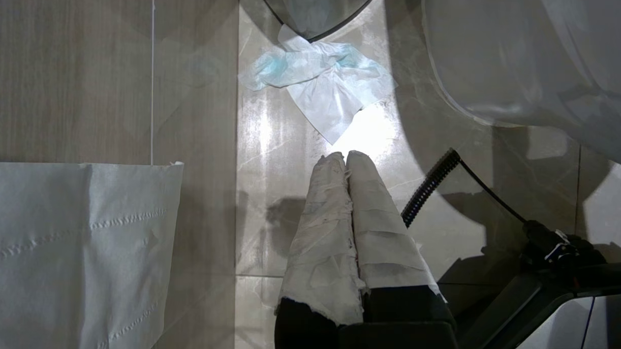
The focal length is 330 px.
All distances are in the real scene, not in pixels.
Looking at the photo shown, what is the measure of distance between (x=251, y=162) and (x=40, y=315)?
51.7 centimetres

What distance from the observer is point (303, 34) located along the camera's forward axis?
1.846ft

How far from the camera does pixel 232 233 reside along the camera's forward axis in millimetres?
592

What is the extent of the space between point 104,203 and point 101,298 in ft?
0.126

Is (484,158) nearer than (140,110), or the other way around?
(140,110)

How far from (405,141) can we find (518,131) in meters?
0.203

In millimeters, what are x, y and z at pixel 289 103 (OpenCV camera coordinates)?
(-39, -130, 604)

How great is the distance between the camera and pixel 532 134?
0.581 meters

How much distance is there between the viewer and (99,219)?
121mm

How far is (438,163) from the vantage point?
1.946 feet

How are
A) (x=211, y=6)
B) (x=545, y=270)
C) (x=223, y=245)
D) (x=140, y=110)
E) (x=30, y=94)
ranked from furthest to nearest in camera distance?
1. (x=223, y=245)
2. (x=211, y=6)
3. (x=545, y=270)
4. (x=140, y=110)
5. (x=30, y=94)

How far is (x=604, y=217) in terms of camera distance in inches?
22.79

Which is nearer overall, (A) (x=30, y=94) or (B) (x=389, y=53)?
(A) (x=30, y=94)

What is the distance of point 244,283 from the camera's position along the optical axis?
2.012ft

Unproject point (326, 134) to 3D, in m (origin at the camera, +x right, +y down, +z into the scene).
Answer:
(0.029, -0.073, 0.601)

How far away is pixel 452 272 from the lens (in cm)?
59.8

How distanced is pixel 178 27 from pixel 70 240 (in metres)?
0.345

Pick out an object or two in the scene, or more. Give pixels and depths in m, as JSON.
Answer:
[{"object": "crumpled blue-stained tissue", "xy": [322, 84], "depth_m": 0.597}]
